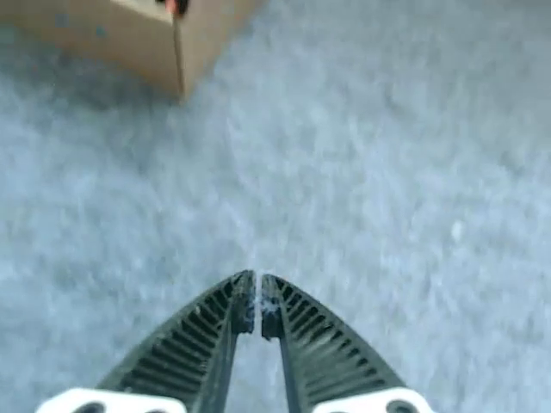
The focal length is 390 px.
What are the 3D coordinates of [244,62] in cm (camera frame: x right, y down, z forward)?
(-2.2, -8.0, 21.6)

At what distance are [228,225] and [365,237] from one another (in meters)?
0.064

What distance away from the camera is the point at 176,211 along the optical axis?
171 mm

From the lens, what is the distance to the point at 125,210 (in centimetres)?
16.8

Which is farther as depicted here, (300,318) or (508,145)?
(508,145)

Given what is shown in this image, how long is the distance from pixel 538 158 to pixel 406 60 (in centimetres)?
9.5

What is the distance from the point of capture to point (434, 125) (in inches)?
8.64

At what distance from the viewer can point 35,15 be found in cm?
18.0

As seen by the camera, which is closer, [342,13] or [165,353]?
[165,353]

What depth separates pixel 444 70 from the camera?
24.1cm

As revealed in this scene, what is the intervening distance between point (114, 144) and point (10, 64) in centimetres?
6.9

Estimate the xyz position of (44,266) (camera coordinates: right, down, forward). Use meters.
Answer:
(-0.094, 0.023, 0.153)

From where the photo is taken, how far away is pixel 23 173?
0.549 ft

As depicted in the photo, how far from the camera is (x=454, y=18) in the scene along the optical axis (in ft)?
0.872

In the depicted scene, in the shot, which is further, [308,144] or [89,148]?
[308,144]

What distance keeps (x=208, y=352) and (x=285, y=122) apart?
0.454 ft

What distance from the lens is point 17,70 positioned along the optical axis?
188 mm

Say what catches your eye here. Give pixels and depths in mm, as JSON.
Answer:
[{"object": "box", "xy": [185, 52], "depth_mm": 175}]
